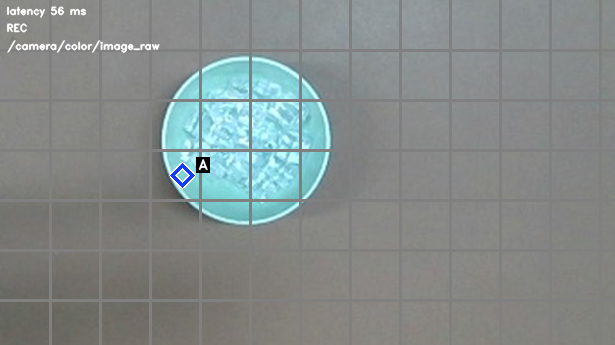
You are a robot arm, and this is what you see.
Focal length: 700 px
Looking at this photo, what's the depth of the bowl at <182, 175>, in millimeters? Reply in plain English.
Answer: Roughly 576mm from the viewpoint.
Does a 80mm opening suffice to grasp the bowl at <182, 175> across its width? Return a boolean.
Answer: false
